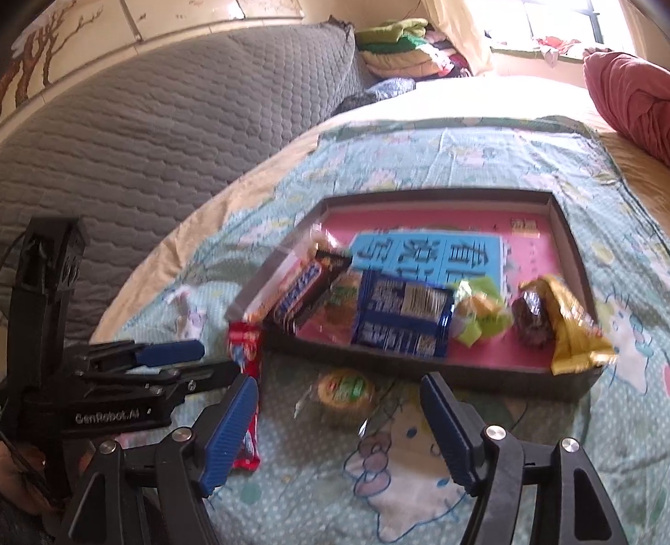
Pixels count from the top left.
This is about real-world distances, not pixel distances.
[request] distance between the spot at (x=367, y=68) and the spot at (x=319, y=518)?
[reply] 197.5 cm.
[request] Give the depth of the spot at (x=433, y=165) relative to the camera.
[reply] 41.8 cm.
[request] how about the spot at (x=190, y=248), is it farther than 23 cm from the camera
[reply] Yes.
[request] How far does the camera sit from the spot at (x=319, y=518)?
[reply] 11.8 cm.
